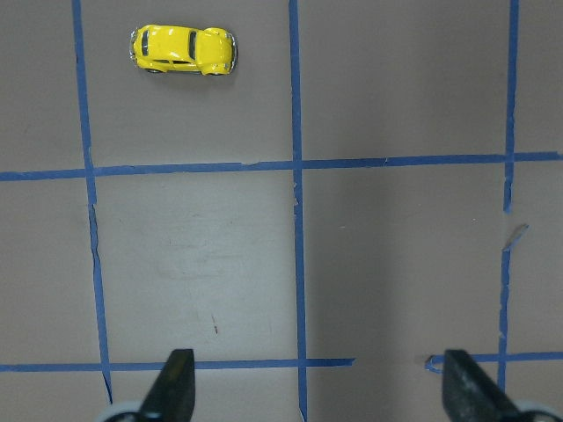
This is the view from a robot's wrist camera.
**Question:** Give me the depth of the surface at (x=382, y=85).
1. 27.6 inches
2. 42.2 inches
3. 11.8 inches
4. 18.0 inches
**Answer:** 4

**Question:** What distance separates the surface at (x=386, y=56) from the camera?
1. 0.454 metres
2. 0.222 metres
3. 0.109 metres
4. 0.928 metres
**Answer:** 1

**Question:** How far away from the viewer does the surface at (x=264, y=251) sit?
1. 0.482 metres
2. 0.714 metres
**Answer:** 1

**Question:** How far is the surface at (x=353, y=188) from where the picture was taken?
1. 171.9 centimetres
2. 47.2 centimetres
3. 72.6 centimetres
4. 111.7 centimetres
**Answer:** 2

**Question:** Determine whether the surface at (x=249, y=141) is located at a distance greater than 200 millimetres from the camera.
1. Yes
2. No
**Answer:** 1

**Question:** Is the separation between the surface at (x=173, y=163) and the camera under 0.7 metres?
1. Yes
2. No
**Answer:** 1

